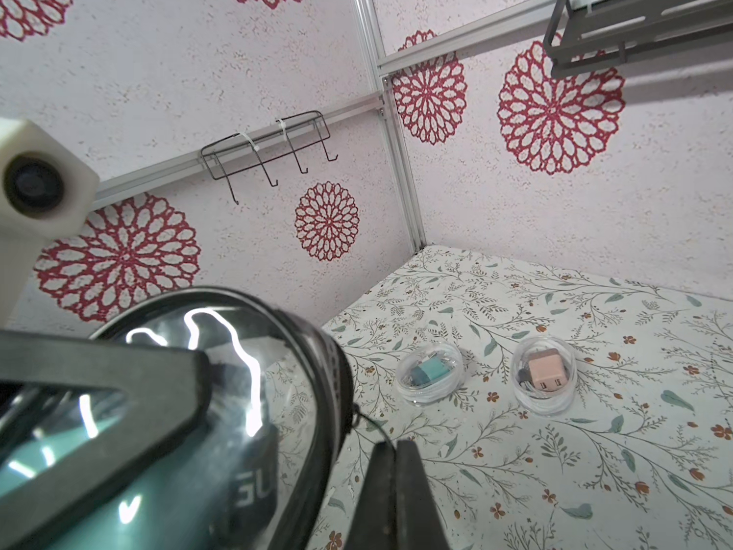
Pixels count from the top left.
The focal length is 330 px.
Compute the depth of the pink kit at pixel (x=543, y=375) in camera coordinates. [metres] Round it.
~0.41 m
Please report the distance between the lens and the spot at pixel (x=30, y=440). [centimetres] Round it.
~8 cm
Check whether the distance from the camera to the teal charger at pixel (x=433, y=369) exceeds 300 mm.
Yep
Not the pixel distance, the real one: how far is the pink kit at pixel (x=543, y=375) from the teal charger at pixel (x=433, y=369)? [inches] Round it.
~6 in
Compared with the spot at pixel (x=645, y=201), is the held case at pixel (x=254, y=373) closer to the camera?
Yep
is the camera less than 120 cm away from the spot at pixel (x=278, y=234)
Yep
